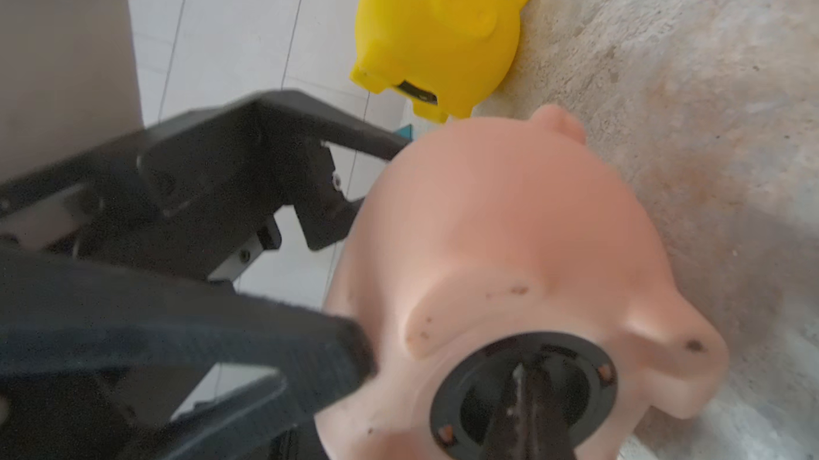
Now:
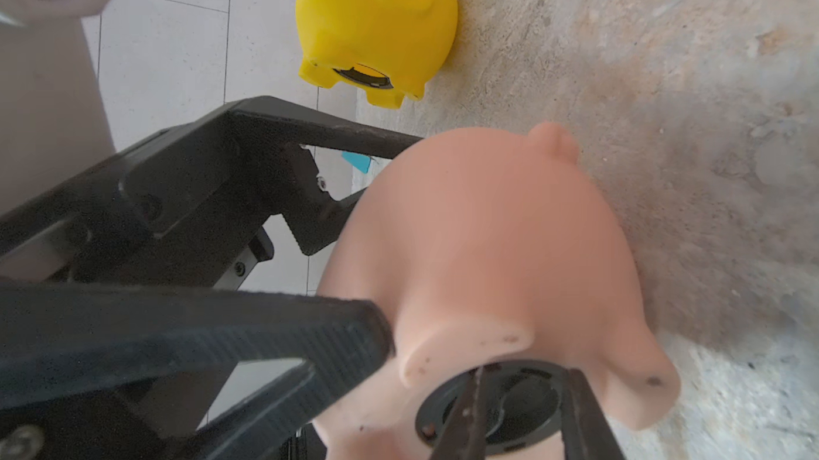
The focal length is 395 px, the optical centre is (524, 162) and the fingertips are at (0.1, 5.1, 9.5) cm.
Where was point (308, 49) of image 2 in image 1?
[360, 57]
